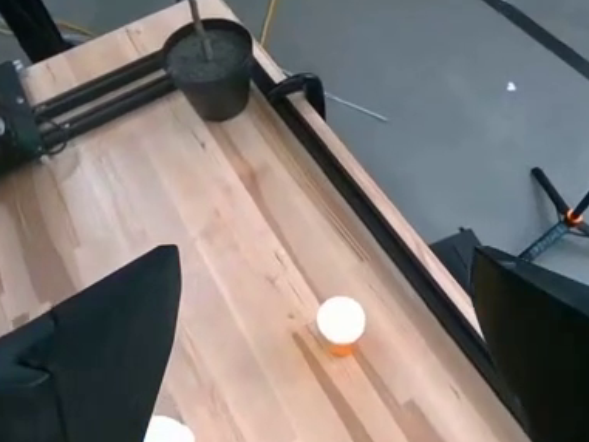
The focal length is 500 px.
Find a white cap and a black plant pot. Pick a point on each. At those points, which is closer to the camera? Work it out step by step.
White cap: pixel (340, 311), depth ~ 47.7 cm
Black plant pot: pixel (209, 79), depth ~ 62.4 cm
Comparison: 47.7 < 62.4
Answer: white cap
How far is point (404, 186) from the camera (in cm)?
162.2
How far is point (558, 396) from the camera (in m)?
0.08
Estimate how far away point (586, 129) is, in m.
1.68
